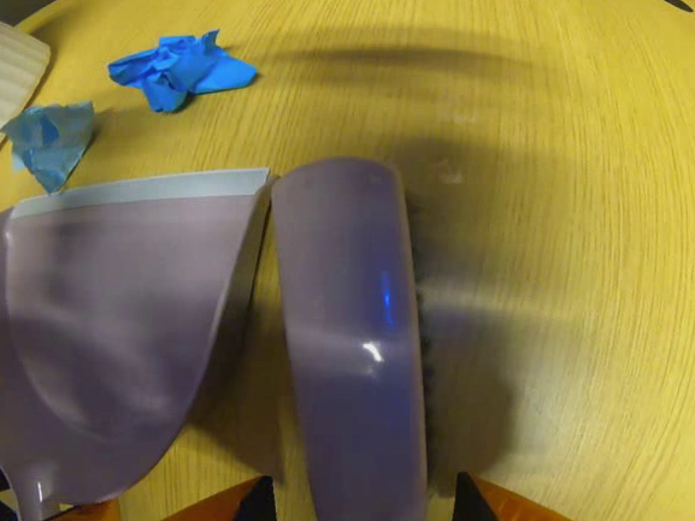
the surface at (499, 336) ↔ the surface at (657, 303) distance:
4 inches
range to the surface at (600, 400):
5 inches
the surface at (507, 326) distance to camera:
6 inches
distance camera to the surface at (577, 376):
5 inches
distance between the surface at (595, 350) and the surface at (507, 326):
2 inches
